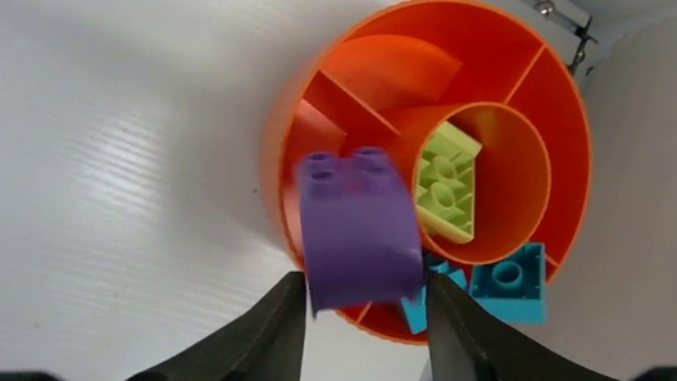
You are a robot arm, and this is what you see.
* **estimated width of the purple lego at pixel column 358, row 214:** 3.0 centimeters
* **the blue lego at pixel column 509, row 286 camera depth:** 21.4 centimeters
* **which farther the purple lego at pixel column 358, row 214 vs the orange tub:** the orange tub
